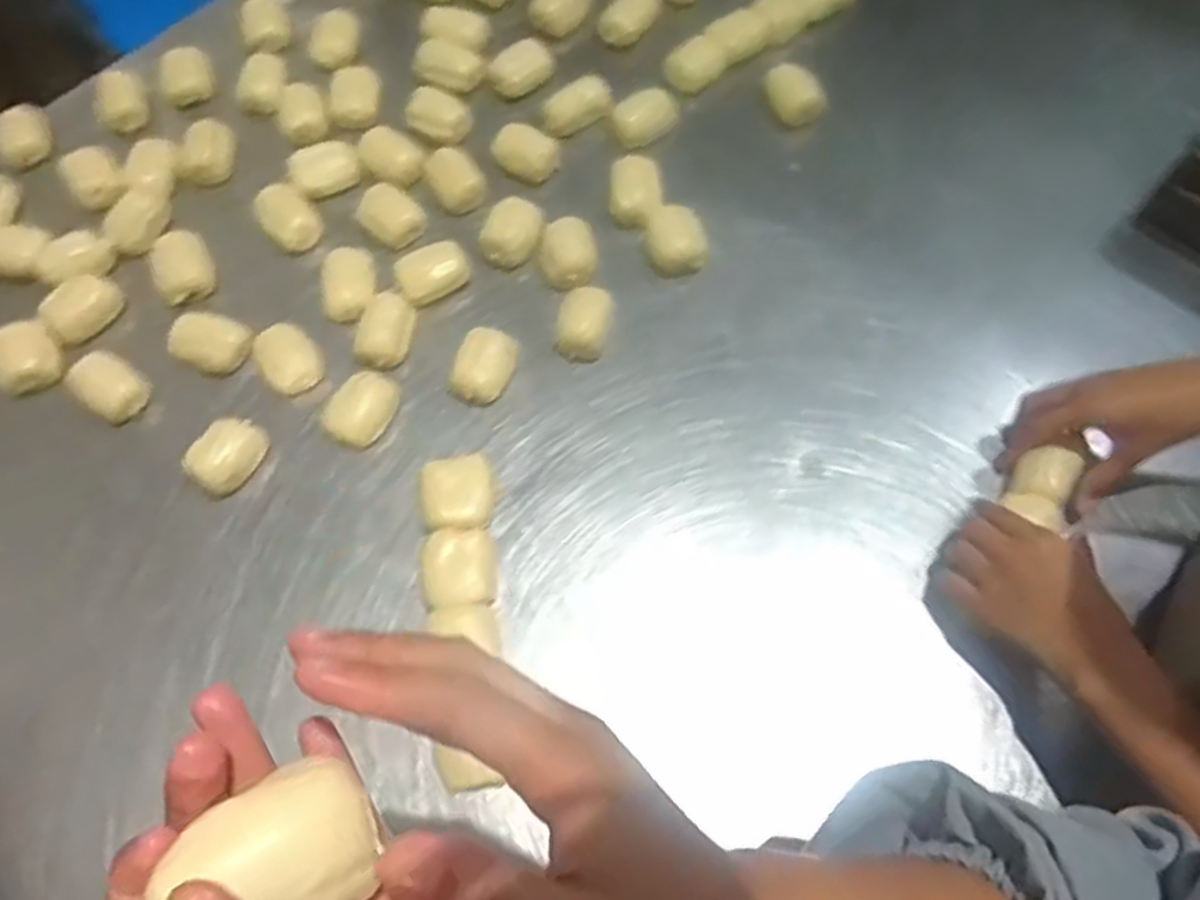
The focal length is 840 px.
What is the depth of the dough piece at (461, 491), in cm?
62.0
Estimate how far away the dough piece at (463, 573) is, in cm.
59.5
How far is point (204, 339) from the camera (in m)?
0.645
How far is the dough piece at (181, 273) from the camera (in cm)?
70.2
